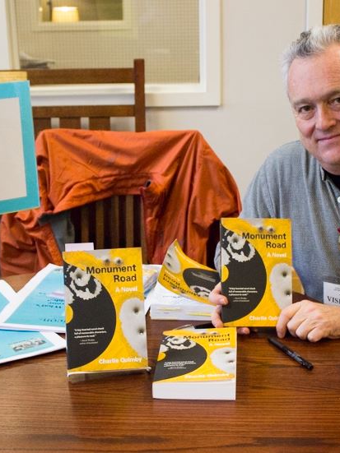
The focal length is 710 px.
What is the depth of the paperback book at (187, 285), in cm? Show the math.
Edges: (175, 240), (175, 320)
Real size across the view ≈ 16.6 cm
Size in pixels = 320 - 240 = 80 px
Distance from the camera = focal length * real size / size in pixels = 710 * 16.6 / 80 = 147.3 cm
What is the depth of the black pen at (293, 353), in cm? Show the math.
Edges: (268, 337), (312, 369)
Real size across the view ≈ 9.7 cm
Size in pixels = sqrt((312 - 268)^2 + (369 - 337)^2) = 54 px
Distance from the camera = focal length * real size / size in pixels = 710 * 9.7 / 54 = 127.5 cm
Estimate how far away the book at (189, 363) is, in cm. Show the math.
Edges: (153, 369), (237, 369)
Real size across the view ≈ 13.7 cm
Size in pixels = 237 - 153 = 84 px
Distance from the camera = focal length * real size / size in pixels = 710 * 13.7 / 84 = 115.8 cm
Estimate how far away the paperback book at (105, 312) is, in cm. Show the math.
Edges: (101, 250), (108, 372)
Real size across the view ≈ 20.3 cm
Size in pixels = sqrt((108 - 101)^2 + (372 - 250)^2) = 122 px
Distance from the camera = focal length * real size / size in pixels = 710 * 20.3 / 122 = 118.1 cm
